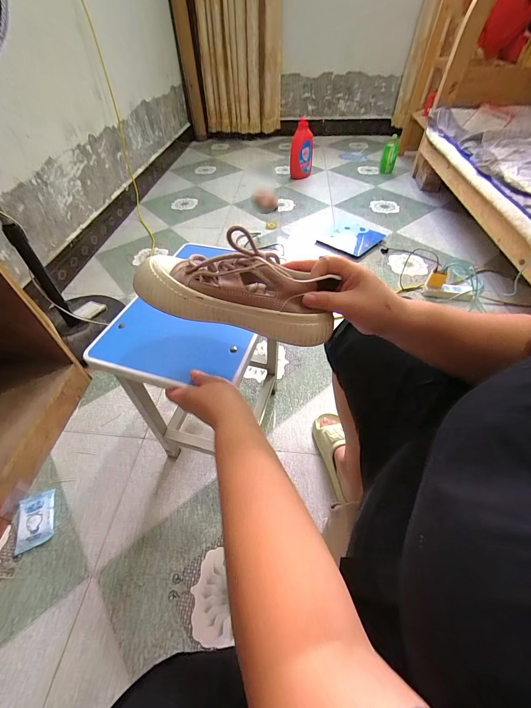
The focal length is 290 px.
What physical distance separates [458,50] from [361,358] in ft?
6.536

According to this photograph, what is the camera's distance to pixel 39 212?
1.133 metres

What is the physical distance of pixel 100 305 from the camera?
1.067 metres

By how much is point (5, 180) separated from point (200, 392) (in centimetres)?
126.4

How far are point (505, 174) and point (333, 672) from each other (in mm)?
1745

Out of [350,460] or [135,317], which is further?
[350,460]

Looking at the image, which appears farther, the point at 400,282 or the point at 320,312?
the point at 400,282

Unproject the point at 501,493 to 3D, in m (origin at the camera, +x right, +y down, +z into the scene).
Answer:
(0.136, 0.080, 0.175)

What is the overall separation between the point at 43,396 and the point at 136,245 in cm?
101.0

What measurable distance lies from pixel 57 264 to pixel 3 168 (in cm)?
35.9

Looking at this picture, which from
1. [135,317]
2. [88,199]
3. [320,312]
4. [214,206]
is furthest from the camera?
[214,206]

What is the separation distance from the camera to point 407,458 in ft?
1.103

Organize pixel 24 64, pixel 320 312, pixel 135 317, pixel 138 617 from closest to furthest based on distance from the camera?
pixel 320 312
pixel 135 317
pixel 138 617
pixel 24 64

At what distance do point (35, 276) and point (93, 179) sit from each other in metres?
0.885

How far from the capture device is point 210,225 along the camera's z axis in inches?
64.61

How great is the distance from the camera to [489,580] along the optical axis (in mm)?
148

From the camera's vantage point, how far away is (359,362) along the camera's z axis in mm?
495

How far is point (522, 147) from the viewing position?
1.473 m

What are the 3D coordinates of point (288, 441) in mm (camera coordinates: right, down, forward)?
(62, 237, 800)

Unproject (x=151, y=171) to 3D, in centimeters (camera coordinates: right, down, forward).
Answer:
(-86.1, -137.2, 210.4)

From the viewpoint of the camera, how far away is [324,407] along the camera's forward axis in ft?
2.867

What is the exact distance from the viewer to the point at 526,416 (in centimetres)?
20.2

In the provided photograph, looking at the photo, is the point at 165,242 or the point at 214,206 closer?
the point at 165,242
